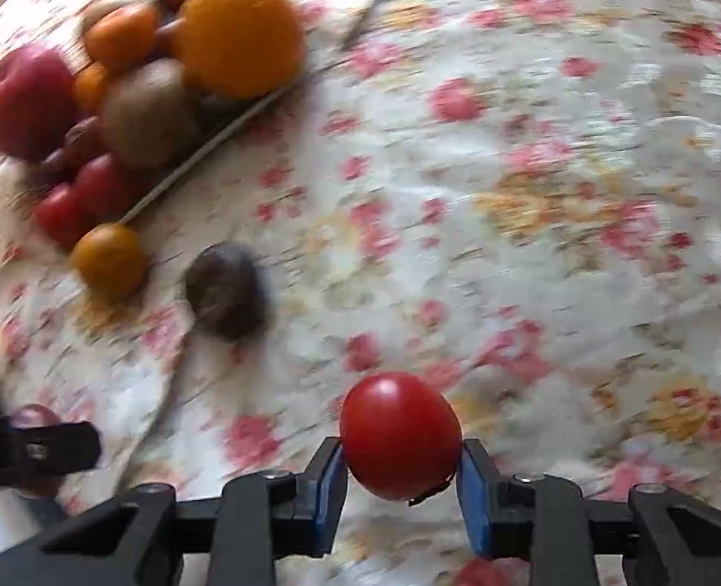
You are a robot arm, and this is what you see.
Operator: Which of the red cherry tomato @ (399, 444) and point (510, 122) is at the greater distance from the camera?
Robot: Point (510, 122)
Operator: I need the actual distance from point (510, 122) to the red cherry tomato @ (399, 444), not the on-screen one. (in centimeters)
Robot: 15.4 centimeters
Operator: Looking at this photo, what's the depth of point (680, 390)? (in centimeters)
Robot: 16.9 centimeters
